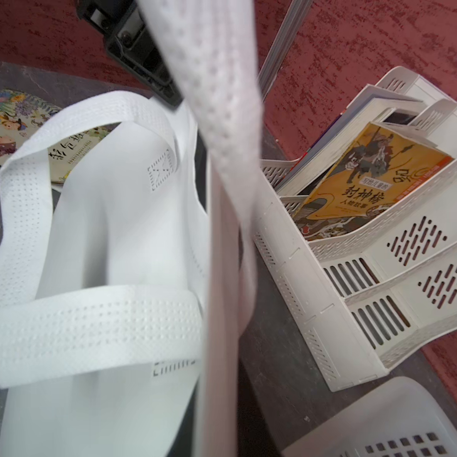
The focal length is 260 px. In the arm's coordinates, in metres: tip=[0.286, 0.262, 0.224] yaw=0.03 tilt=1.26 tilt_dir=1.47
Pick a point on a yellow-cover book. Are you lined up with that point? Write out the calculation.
Yellow-cover book: at (370, 176)
Spot straight below the gripper: (131, 446)
Offset right in the image ≈ 0.229 m
Offset up in the image ≈ 0.265 m
Image right, in the arm's axes = (cos(yaw), sin(yaw)) = (cos(0.03), sin(0.03)) = (1.000, 0.030)
Image up, in the arm's axes = (-sin(yaw), cos(yaw)) = (-0.030, 1.000)
Move = offset right · image right + offset up · image up = 0.229 · (1.000, 0.030) + 0.265 · (-0.030, 1.000) = (0.221, 0.272) m
New position = tip + move = (0.286, 0.262) + (0.221, 0.272) = (0.507, 0.534) m
Length of the move = √(0.221² + 0.272²) = 0.350 m
Lined up (within 0.02 m)? 0.350 ≥ 0.02, so no
